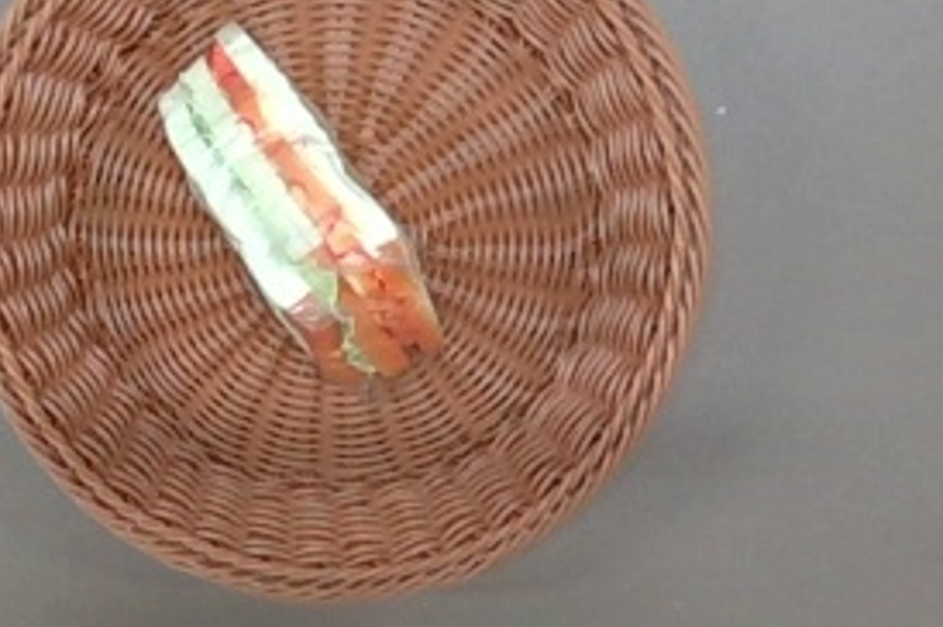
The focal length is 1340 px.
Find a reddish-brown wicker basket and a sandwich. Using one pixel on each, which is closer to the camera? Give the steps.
Reddish-brown wicker basket: at (548, 311), depth ≈ 56.3 cm
Sandwich: at (301, 211), depth ≈ 45.8 cm
Compare the depths: 45.8 < 56.3
Closer to the camera: sandwich
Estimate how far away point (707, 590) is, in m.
0.603
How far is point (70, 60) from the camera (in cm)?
52.0
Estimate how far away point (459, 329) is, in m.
0.566
